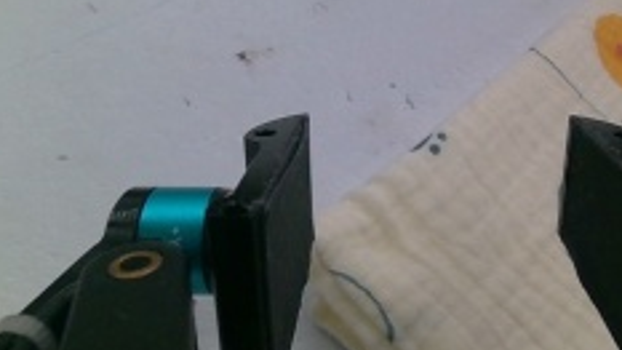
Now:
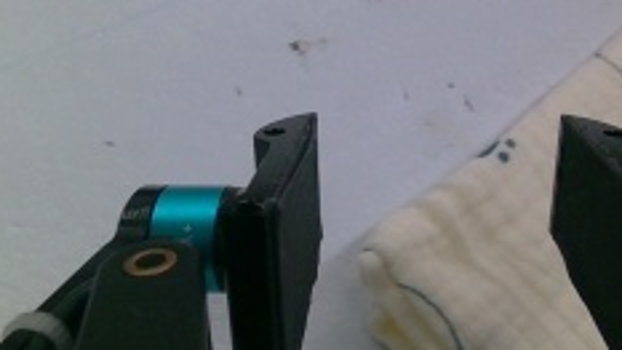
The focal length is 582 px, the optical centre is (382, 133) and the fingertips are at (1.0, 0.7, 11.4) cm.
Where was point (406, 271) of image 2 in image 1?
[337, 259]
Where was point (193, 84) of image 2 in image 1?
[144, 97]
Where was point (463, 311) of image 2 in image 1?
[392, 293]
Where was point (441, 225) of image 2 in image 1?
[374, 215]
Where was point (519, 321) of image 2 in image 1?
[447, 300]
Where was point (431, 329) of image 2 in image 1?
[362, 311]
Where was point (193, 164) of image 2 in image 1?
[144, 173]
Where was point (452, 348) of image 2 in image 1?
[382, 327]
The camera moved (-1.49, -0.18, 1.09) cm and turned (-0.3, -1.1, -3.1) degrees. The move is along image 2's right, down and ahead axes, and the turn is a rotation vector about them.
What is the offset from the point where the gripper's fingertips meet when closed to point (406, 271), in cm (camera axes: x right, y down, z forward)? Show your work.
Match in image 1: (337, 259)
Lens distortion: small
Without the rotation = (337, 259) rotated by (0.3, 1.1, 3.1) degrees = (342, 253)
Parallax in x = 342 − 406 = -64 px
Pixels from centre = 342 − 382 = -40 px
Depth = (focal length × move right − pixels from centre × move ahead) ÷ parallax = (582 × (-1.49) − (-40) × 1.09) ÷ (-64) = (-867.18 − (-43.6)) ÷ (-64) = -823.58 ÷ (-64) = 12.9 cm
Right of the camera = (x − centre x) × depth ÷ focal length = (406 − 382) × 12.9 ÷ 582 = 0.5 cm
Down from the camera = (y − centre y) × depth ÷ focal length = (271 − 133) × 12.9 ÷ 582 = 3.1 cm
Offset = (right, down, depth) − fingertips = (0.5, 3.1, 12.9) − (1.0, 0.7, 11.4) = (-0.5, 2.4, 1.5) cm
Is that point where the fingertips would close? no
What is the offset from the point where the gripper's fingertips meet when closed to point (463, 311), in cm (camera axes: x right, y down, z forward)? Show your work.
Match in image 1: (392, 293)
Lens distortion: small
Without the rotation = (392, 293) rotated by (0.3, 1.1, 3.1) degrees = (395, 290)
Parallax in x = 395 − 463 = -68 px
Pixels from centre = 395 − 382 = 13 px
Depth = (focal length × move right − pixels from centre × move ahead) ÷ parallax = (582 × (-1.49) − 13 × 1.09) ÷ (-68) = (-867.18 − 14.17) ÷ (-68) = -881.35 ÷ (-68) = 13.0 cm
Right of the camera = (x − centre x) × depth ÷ focal length = (463 − 382) × 13.0 ÷ 582 = 1.8 cm
Down from the camera = (y − centre y) × depth ÷ focal length = (311 − 133) × 13.0 ÷ 582 = 4.0 cm
Offset = (right, down, depth) − fingertips = (1.8, 4.0, 13.0) − (1.0, 0.7, 11.4) = (0.8, 3.3, 1.6) cm
Is that point where the fingertips would close? no
